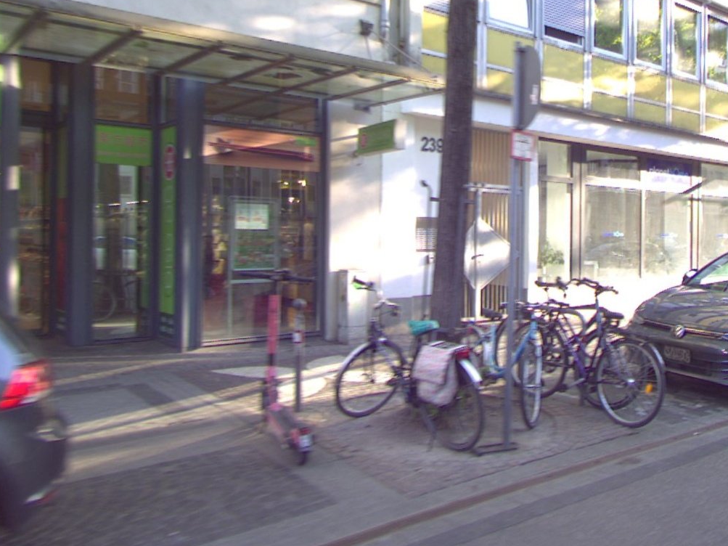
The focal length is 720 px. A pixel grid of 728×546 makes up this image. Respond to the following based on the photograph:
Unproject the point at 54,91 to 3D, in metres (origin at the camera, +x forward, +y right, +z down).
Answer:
(9.33, -3.81, -2.19)

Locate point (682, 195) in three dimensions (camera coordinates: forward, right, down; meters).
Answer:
(15.07, 6.98, -1.61)

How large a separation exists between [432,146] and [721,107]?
27.3ft

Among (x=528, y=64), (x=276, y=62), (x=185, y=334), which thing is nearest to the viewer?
(x=528, y=64)

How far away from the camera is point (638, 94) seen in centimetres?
1321

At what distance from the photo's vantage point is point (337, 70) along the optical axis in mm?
7704

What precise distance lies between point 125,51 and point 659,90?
10.4 metres

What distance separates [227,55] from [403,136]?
92.8 inches

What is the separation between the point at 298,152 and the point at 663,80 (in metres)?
8.40

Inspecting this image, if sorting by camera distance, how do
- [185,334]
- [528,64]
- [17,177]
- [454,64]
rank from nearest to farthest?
[528,64] → [454,64] → [185,334] → [17,177]

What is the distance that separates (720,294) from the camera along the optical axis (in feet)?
23.5

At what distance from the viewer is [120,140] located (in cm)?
899

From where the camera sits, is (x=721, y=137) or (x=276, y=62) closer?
(x=276, y=62)

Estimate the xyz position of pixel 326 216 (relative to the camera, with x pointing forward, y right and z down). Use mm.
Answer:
(9616, -472, -720)

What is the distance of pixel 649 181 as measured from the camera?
1378 centimetres

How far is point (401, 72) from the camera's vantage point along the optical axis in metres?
8.10

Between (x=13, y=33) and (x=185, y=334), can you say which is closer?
(x=13, y=33)

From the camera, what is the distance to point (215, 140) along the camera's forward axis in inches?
343

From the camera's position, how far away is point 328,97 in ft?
31.2

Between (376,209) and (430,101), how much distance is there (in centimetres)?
169

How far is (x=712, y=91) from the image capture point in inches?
578

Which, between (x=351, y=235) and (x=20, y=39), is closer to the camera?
(x=20, y=39)

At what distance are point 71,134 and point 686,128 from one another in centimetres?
1096
